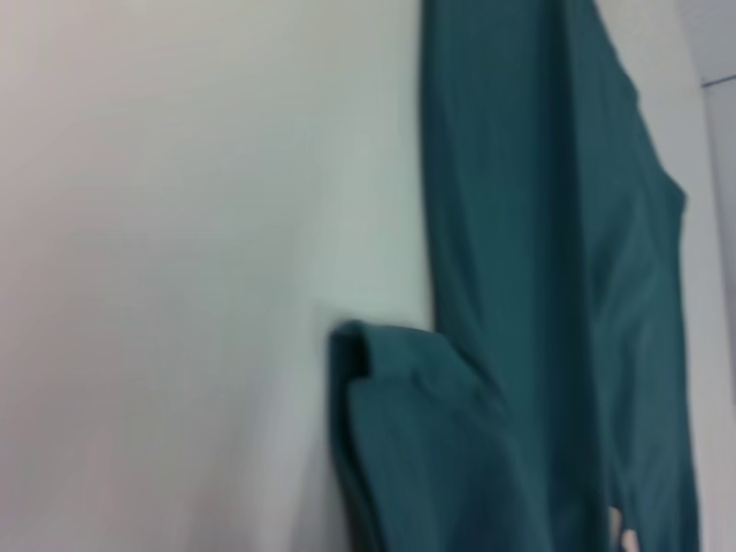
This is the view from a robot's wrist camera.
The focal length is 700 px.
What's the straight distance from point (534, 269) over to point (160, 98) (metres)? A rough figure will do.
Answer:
0.25
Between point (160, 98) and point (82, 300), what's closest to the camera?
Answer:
point (82, 300)
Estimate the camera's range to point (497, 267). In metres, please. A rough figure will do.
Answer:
0.34
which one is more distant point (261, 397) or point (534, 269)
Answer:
point (534, 269)
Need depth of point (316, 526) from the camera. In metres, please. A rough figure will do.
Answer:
0.21
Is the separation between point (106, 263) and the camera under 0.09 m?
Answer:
no
